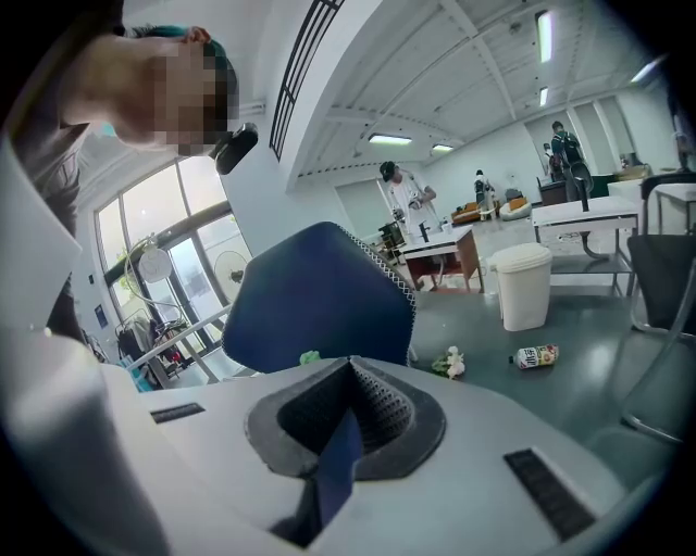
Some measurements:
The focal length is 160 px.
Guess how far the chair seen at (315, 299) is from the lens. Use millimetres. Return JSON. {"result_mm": 324}
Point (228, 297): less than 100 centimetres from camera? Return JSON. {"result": false}
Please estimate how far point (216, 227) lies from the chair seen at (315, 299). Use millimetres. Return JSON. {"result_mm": 3891}
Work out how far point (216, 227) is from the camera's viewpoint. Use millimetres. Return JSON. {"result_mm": 2854}
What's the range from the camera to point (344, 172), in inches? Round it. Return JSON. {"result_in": 154}
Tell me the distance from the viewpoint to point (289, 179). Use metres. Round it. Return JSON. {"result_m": 2.80}
